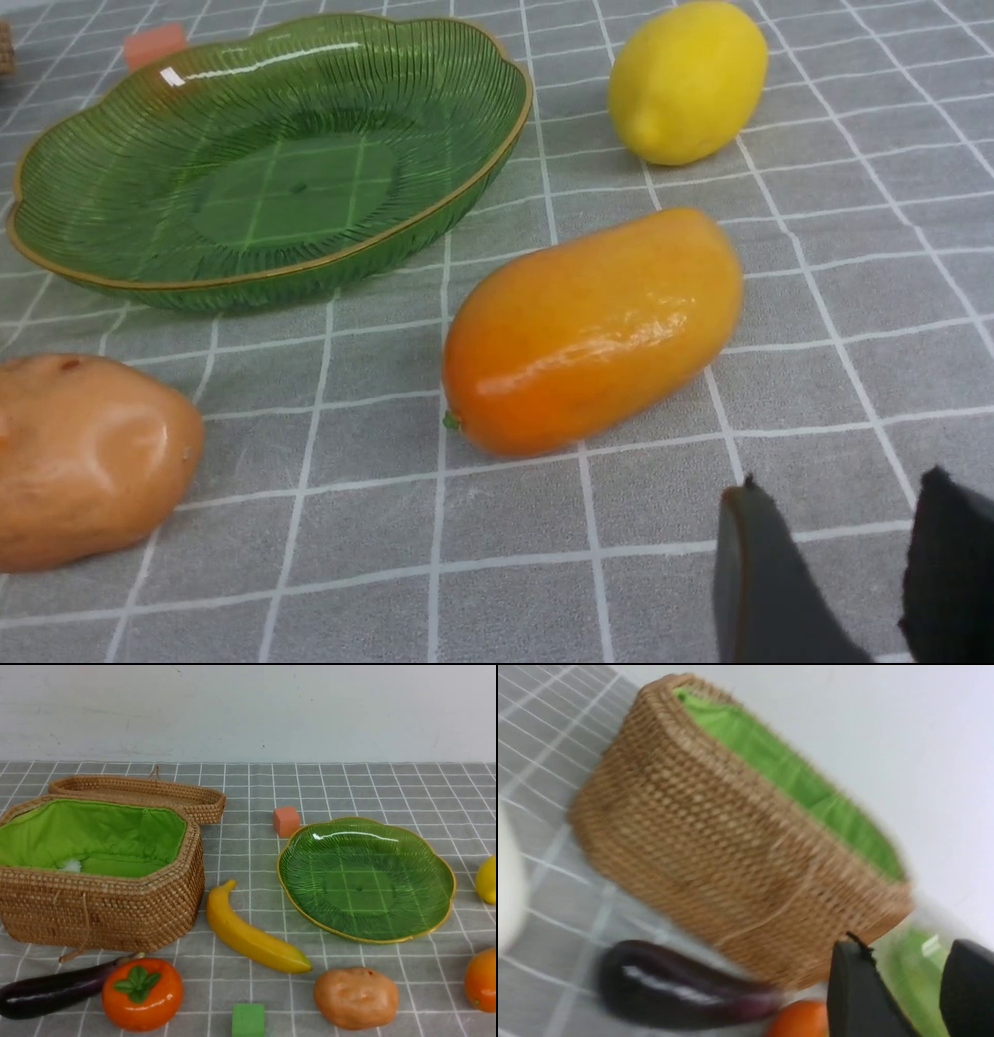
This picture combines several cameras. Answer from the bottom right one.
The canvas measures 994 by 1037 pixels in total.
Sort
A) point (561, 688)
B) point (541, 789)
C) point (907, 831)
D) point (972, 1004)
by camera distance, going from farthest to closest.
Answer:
point (907, 831) → point (561, 688) → point (541, 789) → point (972, 1004)

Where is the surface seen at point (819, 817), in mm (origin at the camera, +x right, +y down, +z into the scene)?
(74, -33, 473)

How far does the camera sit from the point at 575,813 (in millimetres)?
345

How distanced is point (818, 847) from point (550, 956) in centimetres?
18.8

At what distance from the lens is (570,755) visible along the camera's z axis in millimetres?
450

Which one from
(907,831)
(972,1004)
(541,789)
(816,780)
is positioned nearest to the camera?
(972,1004)

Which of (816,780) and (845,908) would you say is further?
(816,780)

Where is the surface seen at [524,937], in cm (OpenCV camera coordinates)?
(-12.9, 5.1, 26.8)

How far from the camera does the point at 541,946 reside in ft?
0.894

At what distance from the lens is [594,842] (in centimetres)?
33.0

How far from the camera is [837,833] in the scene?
1.558ft

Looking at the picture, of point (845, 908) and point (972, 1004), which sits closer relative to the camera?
point (972, 1004)

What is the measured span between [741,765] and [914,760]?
537 mm

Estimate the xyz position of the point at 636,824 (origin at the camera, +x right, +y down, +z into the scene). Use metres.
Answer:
(-0.076, -0.018, 0.321)

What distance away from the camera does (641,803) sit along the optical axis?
31.5 cm

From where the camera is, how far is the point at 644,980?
25.4 cm

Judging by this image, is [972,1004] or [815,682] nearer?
[972,1004]

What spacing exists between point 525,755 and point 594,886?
0.148 m

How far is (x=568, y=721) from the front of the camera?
50.2 cm

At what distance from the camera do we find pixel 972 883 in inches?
34.20

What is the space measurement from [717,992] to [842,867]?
12.3cm

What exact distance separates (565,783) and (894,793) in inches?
22.52

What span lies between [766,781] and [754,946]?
0.125m
